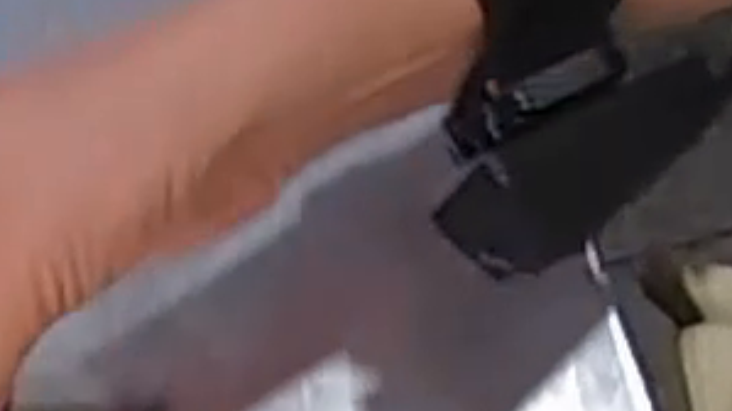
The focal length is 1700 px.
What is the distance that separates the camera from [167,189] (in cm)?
35.0

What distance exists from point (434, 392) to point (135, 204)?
14.1 centimetres

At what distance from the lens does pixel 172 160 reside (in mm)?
350

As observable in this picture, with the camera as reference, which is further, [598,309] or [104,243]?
[598,309]

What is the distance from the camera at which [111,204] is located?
34.6 cm

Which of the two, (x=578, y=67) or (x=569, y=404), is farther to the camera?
(x=569, y=404)

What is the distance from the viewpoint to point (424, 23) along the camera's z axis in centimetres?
36.4

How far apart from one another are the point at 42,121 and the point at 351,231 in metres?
0.183

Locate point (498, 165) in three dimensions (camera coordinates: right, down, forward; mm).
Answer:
(29, -9, 382)

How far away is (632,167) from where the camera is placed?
1.312 ft

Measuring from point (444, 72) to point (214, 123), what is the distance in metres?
0.055

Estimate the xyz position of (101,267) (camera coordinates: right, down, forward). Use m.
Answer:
(-0.054, 0.013, 0.344)

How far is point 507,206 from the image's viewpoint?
385 mm

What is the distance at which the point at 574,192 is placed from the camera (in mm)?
391

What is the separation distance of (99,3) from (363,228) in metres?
0.114

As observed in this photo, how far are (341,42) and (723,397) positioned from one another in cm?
17.8

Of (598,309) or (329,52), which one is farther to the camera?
(598,309)

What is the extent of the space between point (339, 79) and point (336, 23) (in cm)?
1.2

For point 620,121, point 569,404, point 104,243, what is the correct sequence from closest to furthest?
point 104,243 < point 620,121 < point 569,404

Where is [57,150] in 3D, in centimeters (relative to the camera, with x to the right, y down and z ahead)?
(-6.3, -1.1, 34.7)

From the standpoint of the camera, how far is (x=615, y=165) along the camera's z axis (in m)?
0.397

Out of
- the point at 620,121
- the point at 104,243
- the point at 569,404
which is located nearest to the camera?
the point at 104,243

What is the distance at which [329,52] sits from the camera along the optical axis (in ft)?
1.181
